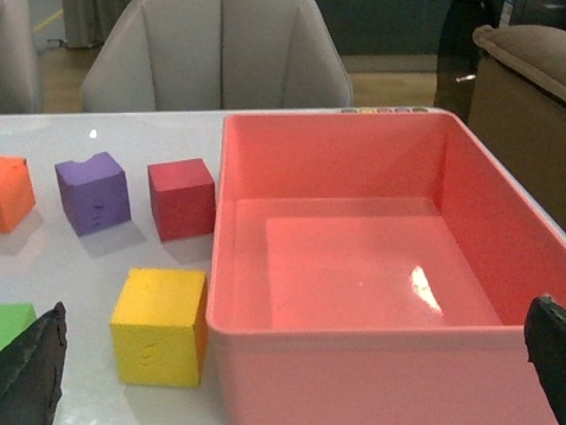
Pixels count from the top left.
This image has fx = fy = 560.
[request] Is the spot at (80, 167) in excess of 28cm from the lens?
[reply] Yes.
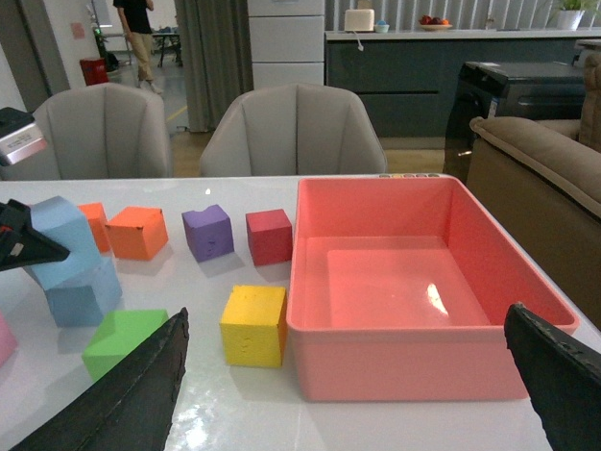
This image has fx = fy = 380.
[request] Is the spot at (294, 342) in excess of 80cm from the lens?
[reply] No.
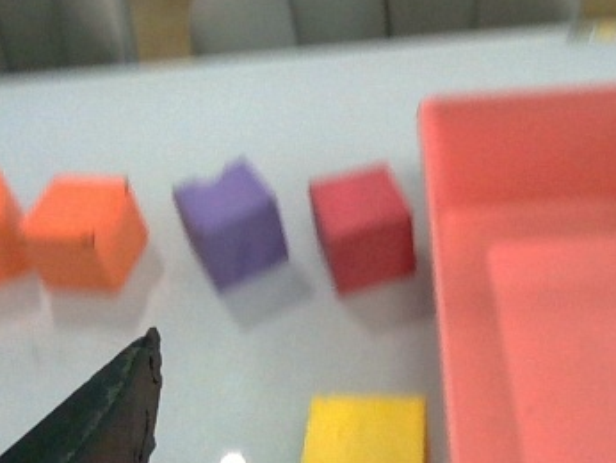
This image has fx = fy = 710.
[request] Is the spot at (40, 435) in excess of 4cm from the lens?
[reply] Yes.
